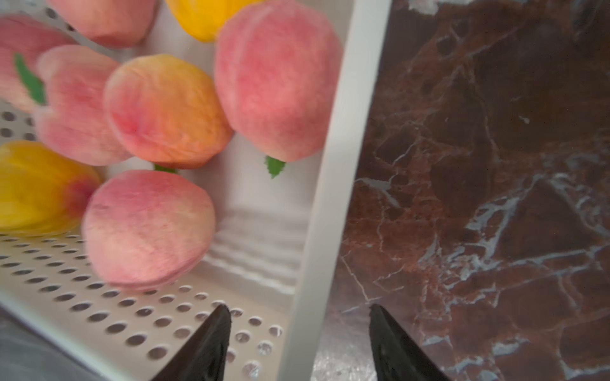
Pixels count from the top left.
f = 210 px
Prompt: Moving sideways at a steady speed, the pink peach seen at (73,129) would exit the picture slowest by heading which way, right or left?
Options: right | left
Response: right

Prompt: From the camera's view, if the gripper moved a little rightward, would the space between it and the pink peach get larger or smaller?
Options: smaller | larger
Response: larger

